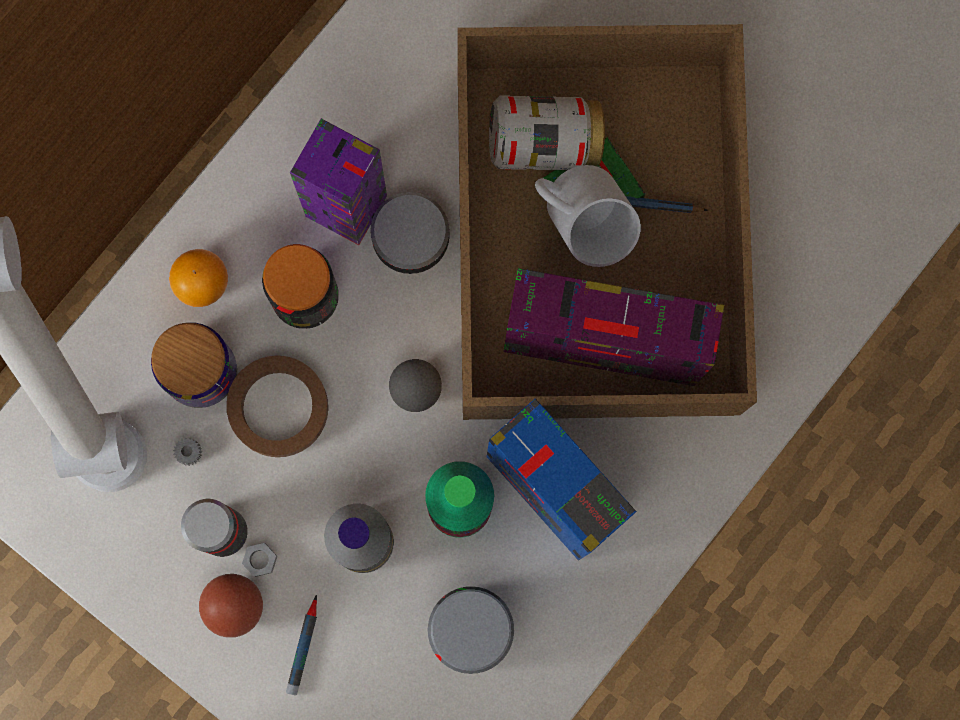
Prompt: Say whether the bottle @ (359, 538) is located less than 3ft from the camera that shot this. Write 1 for yes and 0 for no.
Response: 0

Prompt: If I'm looking through this camera, how far away is pixel (515, 379)? I need it in feet. Answer in a sentence.
Response: Relative to the camera, pixel (515, 379) sits at a depth of 6.7ft.

Prompt: What is the distance between pixel (555, 57) and pixel (541, 373), measured point to point? I need it in feet. Answer in a sentence.
Response: In the real scene, pixel (555, 57) and pixel (541, 373) are separated by 1.1ft, point to point.

Prompt: Give me the range from the camera to pixel (541, 373). I need it in feet. Answer in a sentence.
Response: Pixel (541, 373) appears at a camera distance of 6.7ft.

Prompt: How far off is the ball @ (415, 385) from whoever took this picture? I need it in feet. Answer in a sentence.
Response: The z-distance from the camera to the ball @ (415, 385) is 6.6ft.

Prompt: What's the depth of the can @ (214, 528) in this frame? I need it in feet. Answer in a sentence.
Response: The range from the camera to the can @ (214, 528) is 6.2ft.

Prompt: The can @ (214, 528) and the ball @ (415, 385): distance? I need it in feet. Answer in a sentence.
Response: The can @ (214, 528) and the ball @ (415, 385) are 0.9ft apart.

Prompt: I'd like the distance from the camera to pixel (578, 146). I need it in feet. Answer in a sentence.
Response: Pixel (578, 146) appears at a camera distance of 6.5ft.

